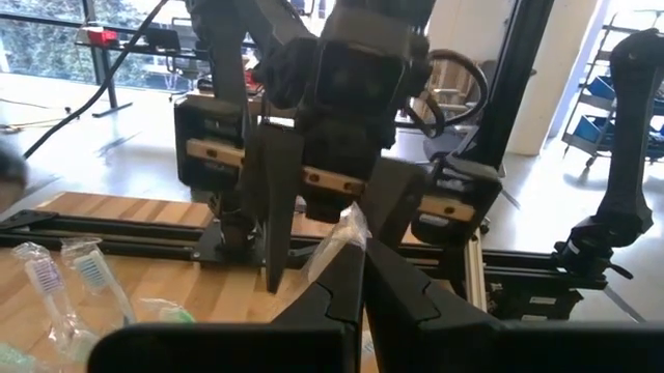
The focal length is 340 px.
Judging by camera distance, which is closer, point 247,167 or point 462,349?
point 462,349

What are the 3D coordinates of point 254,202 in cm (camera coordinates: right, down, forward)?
(-4.3, 0.7, 18.3)

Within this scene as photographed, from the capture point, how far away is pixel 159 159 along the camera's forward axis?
2.95 meters

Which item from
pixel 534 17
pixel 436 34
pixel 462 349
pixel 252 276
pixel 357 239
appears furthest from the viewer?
pixel 436 34

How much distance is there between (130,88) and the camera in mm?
4083

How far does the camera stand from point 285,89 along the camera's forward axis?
0.902ft

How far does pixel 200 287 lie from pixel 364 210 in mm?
409

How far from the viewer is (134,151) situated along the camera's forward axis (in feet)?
9.95

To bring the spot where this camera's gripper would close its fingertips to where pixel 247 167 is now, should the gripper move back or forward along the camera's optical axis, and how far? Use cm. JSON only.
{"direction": "forward", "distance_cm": 7.0}

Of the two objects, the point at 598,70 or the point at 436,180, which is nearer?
the point at 436,180

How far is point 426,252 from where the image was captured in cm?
59.3

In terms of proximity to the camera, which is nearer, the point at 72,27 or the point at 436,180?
the point at 436,180

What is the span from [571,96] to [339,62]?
452.1cm

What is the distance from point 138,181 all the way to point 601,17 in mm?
4599

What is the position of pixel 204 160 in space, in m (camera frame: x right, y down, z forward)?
(-0.076, -0.017, 0.197)

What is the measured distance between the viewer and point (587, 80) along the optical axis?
3550 millimetres

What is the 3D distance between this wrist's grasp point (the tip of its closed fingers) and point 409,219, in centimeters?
7.3

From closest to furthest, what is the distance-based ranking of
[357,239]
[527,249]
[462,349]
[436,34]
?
[462,349], [357,239], [527,249], [436,34]

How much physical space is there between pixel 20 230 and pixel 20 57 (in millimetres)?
5051

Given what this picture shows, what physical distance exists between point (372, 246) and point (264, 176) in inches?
3.67

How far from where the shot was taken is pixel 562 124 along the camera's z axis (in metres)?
3.84

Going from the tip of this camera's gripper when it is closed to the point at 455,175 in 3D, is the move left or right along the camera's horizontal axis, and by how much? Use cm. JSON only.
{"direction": "right", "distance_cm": 6.0}

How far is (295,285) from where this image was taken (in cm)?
51.3

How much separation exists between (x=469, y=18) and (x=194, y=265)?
3.77 metres

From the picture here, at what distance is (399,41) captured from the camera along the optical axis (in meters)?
0.17

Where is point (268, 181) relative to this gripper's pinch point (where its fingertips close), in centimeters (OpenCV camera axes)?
(-4.1, -2.3, 5.0)

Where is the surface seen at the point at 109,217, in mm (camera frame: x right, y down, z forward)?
(-420, 51, 622)
